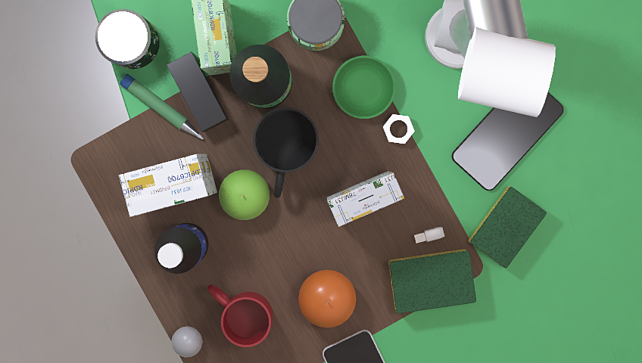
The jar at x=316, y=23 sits 1.92 m from the camera.
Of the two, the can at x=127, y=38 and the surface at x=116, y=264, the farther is the surface at x=116, y=264.
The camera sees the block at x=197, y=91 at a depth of 1.97 m.
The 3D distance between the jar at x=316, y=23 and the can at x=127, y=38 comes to 0.25 m.
